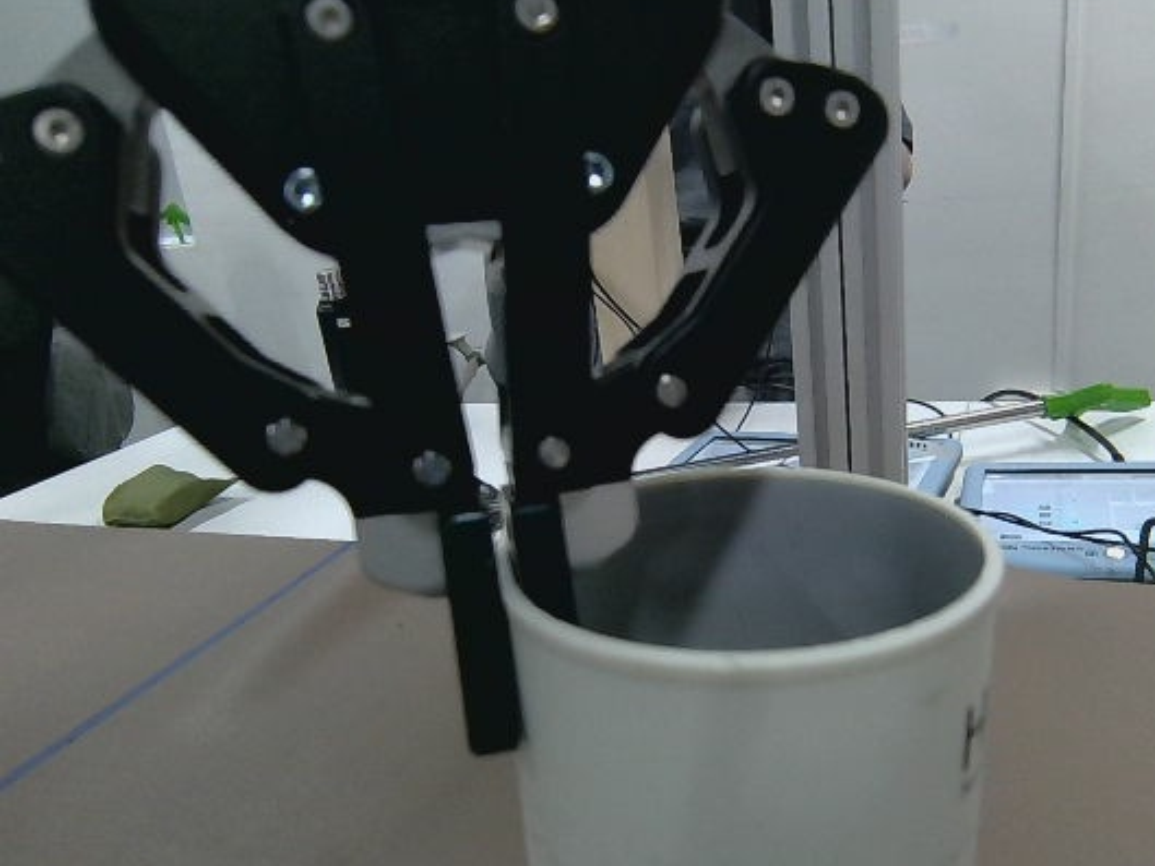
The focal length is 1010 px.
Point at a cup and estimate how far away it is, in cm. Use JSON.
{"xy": [754, 718], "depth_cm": 14.3}
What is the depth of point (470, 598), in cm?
16.4
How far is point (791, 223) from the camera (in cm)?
16.4
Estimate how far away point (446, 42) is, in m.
0.140
